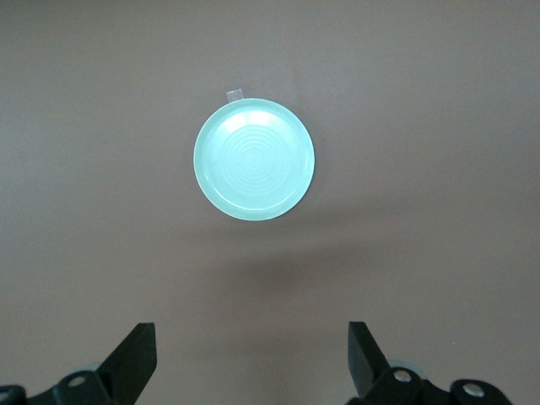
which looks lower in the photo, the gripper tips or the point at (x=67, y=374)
the point at (x=67, y=374)
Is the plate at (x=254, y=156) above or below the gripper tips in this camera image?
above
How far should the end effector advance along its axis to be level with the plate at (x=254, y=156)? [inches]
13.8in
